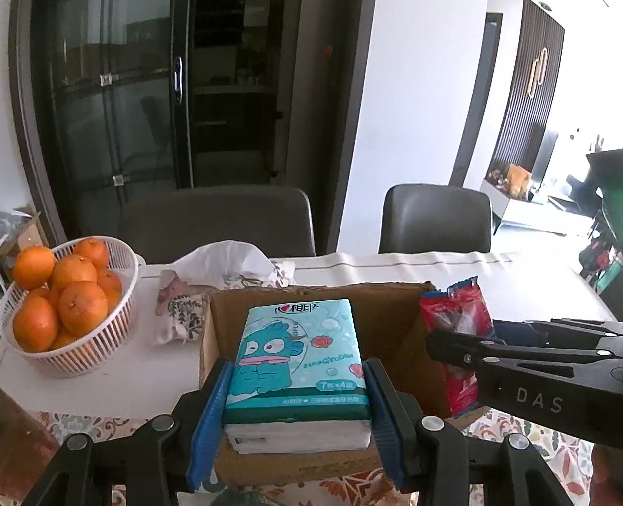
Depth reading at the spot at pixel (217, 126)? 2.76 m
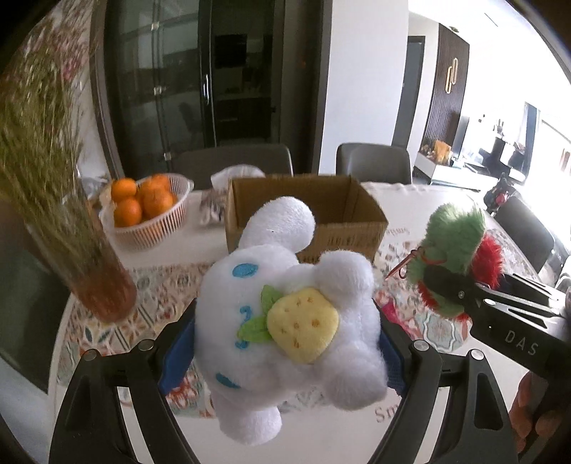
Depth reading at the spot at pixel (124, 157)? 1.26 m
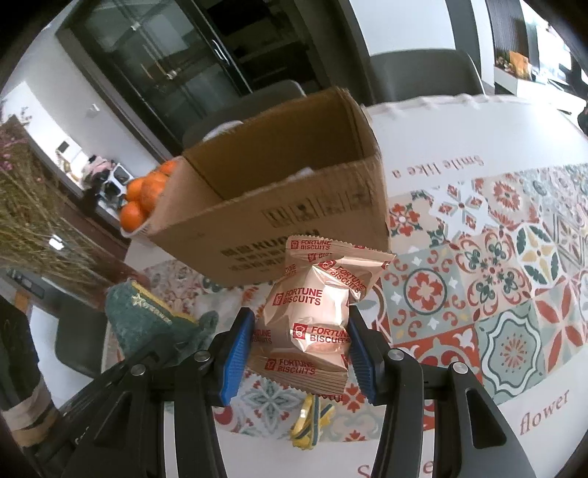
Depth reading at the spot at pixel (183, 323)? 0.15 m
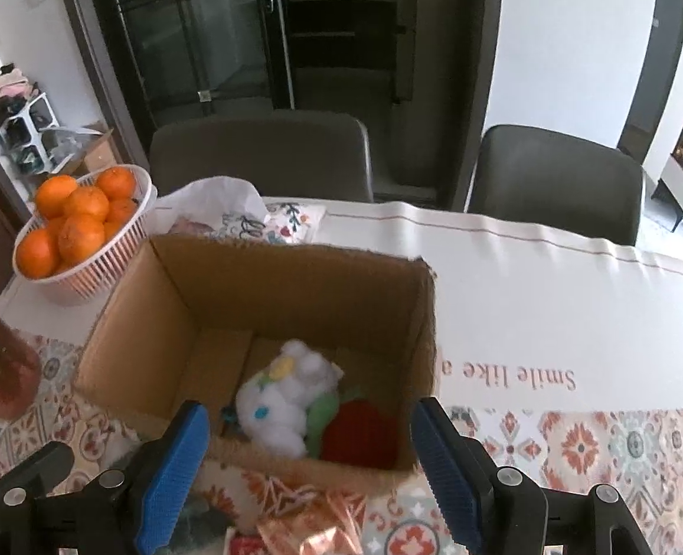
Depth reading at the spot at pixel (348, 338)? 0.34 m
